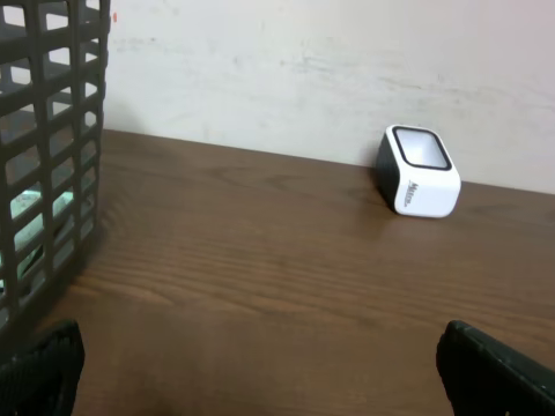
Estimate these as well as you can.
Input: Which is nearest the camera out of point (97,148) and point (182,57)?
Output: It's point (97,148).
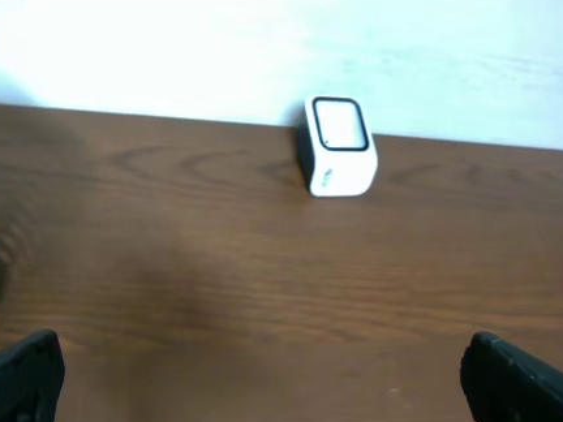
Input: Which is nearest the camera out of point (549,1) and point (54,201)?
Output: It's point (54,201).
